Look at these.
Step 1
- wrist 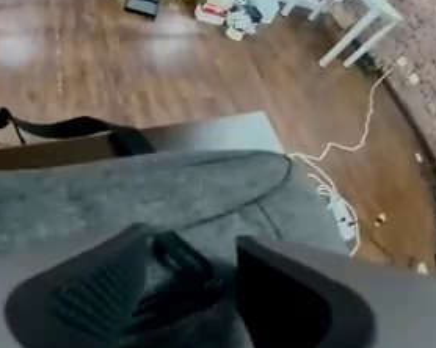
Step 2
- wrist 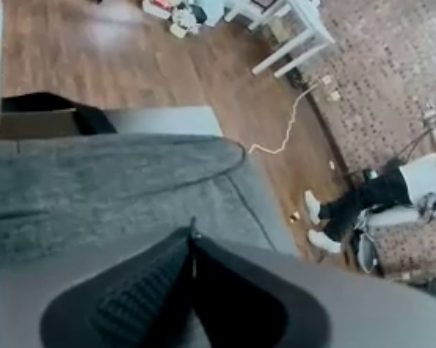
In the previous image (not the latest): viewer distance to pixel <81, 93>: 0.97 m
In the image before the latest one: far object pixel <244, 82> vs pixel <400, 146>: Pixel <400, 146>
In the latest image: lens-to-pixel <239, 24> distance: 2.45 m
